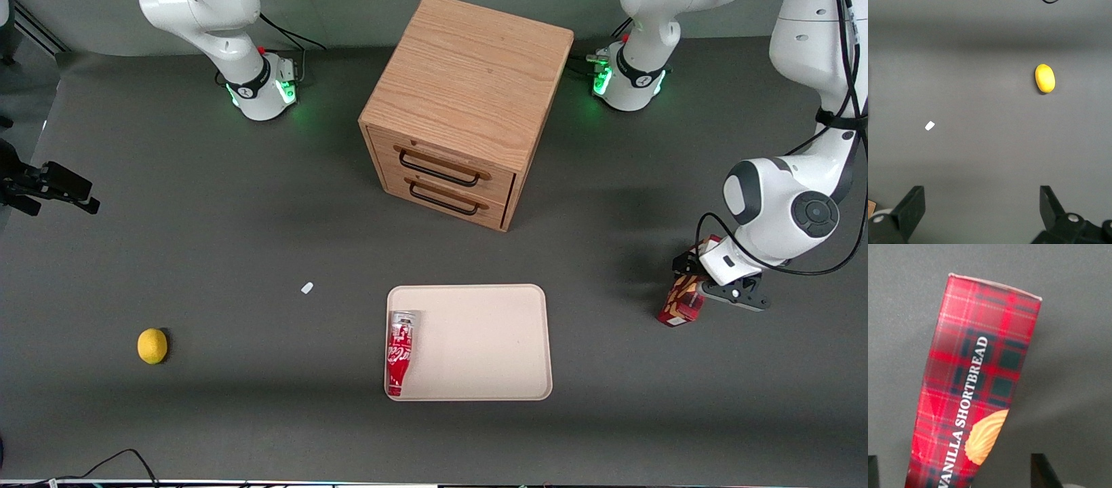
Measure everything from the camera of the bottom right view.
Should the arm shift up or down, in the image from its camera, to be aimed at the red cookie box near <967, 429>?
Up
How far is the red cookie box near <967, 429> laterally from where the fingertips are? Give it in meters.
Right 0.010 meters
